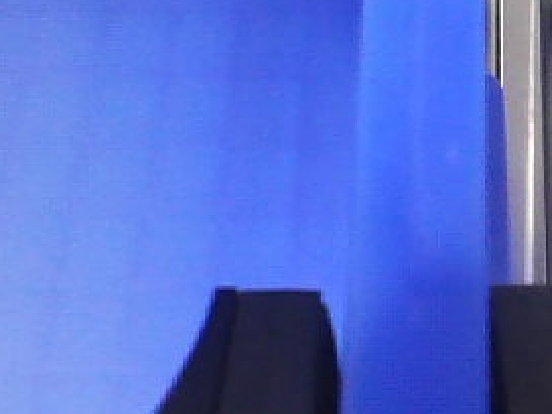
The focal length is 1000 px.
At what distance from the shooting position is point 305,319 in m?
0.106

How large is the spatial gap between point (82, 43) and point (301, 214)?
88mm

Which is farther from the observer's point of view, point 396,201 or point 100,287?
point 100,287

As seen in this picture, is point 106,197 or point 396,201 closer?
point 396,201

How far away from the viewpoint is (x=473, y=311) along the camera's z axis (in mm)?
102

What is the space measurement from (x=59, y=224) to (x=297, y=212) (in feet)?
0.217

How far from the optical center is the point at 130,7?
31.5 centimetres

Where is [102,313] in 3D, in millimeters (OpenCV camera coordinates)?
(-46, 28, 283)

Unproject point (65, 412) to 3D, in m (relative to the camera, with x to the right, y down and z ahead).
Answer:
(-0.053, 0.052, 0.276)

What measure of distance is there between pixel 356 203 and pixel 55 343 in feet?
0.608

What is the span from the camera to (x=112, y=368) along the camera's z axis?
10.94 inches

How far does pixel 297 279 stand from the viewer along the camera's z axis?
0.910ft

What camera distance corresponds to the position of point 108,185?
295 millimetres

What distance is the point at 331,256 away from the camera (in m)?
0.279

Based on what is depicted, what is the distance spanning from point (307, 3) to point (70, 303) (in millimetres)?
111

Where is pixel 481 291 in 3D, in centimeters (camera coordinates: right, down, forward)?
(2.1, 0.9, 10.3)

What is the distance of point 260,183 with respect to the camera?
29.0cm

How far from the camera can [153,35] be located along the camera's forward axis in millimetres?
310

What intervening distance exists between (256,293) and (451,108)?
31 millimetres

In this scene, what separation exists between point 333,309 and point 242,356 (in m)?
0.171
